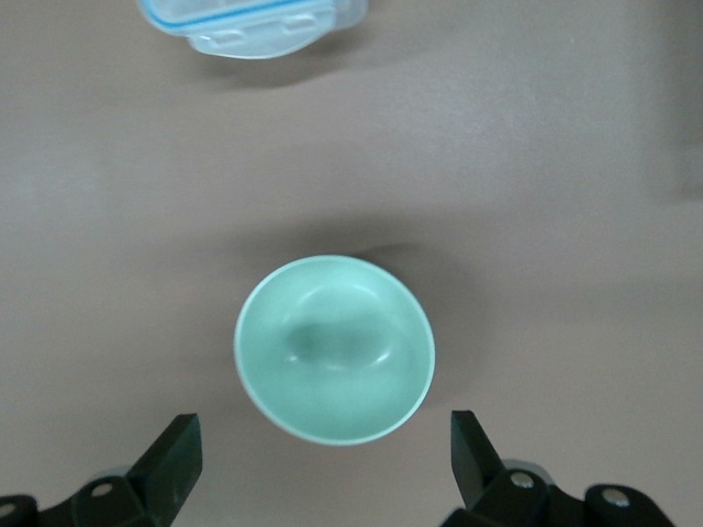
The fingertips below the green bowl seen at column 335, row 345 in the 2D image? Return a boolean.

true

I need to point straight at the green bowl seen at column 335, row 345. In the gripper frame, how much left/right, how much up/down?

left: 2mm, down: 20mm

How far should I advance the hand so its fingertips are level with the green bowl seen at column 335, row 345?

161mm

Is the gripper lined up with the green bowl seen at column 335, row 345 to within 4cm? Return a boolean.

true

